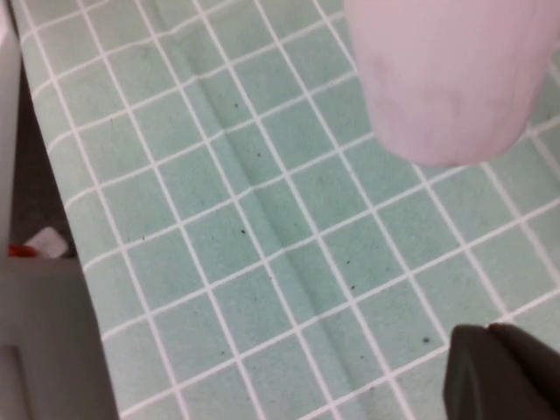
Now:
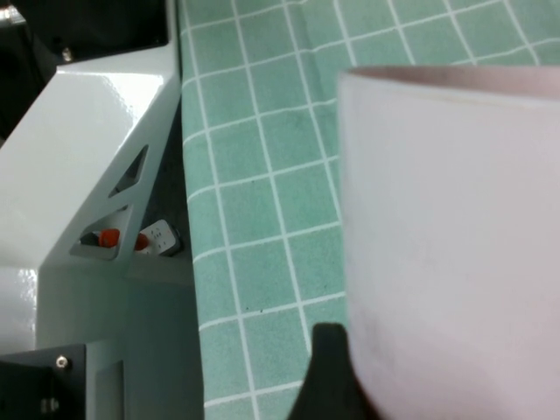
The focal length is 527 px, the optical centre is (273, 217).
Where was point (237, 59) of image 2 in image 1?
[72, 6]
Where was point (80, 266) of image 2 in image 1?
out of view
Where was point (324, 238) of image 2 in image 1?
[192, 158]
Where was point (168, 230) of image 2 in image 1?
[56, 236]
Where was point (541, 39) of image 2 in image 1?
out of view
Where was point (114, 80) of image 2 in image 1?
out of view
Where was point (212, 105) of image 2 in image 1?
[54, 53]
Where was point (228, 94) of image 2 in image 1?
[69, 40]
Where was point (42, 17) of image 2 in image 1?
out of view
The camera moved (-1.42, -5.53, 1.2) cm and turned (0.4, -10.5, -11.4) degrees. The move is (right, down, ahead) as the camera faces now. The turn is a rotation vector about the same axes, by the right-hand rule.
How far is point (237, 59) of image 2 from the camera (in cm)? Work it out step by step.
Same point in image 1: (72, 6)
Lens distortion: small
With the camera's turn undone = (72, 6) rotated by (-0.4, 10.5, 11.4) degrees = (219, -5)
Shift in y = -5 - 59 = -64 px
Pixels from centre = -5 - 217 = -222 px
Depth = (focal length * move down - pixels from centre * move ahead) / shift = (527 * (-5.53) - (-222) * 1.2) / (-64) = (-2914.31 - (-266.4)) / (-64) = -2647.91 / (-64) = 41.4 cm
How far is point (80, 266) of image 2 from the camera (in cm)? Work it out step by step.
Same point in image 1: out of view, so can't triangulate
Depth: about 52.1 cm
